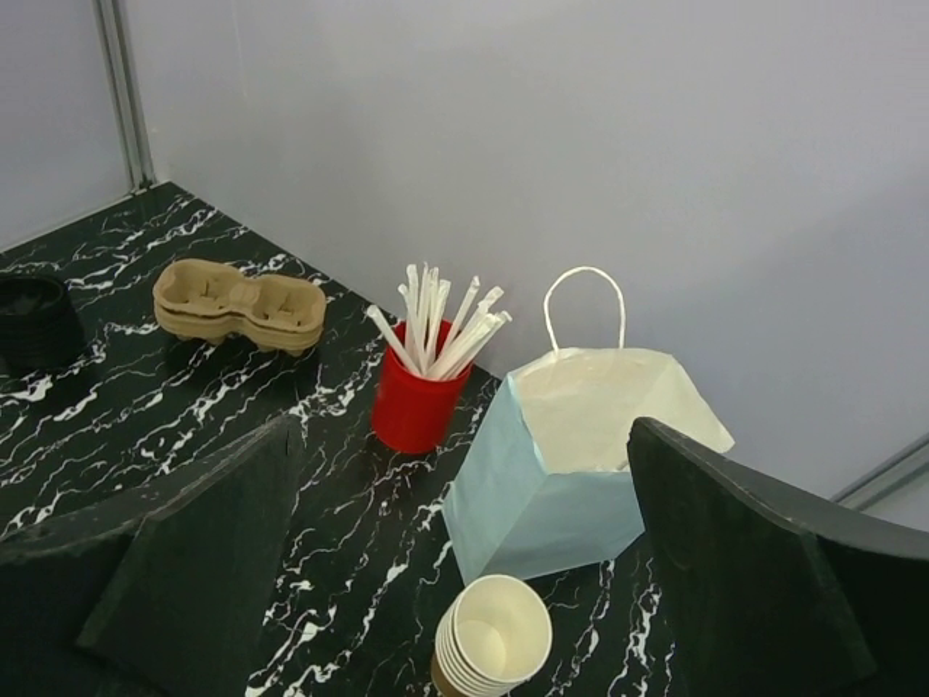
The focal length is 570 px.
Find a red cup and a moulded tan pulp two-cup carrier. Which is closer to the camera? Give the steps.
Red cup: pixel (414, 407), depth ≈ 68.8 cm
Moulded tan pulp two-cup carrier: pixel (208, 301), depth ≈ 79.6 cm
Comparison: 68.8 < 79.6
Closer: red cup
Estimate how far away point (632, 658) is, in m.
0.65
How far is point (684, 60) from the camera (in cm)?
52.7
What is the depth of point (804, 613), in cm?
7.2
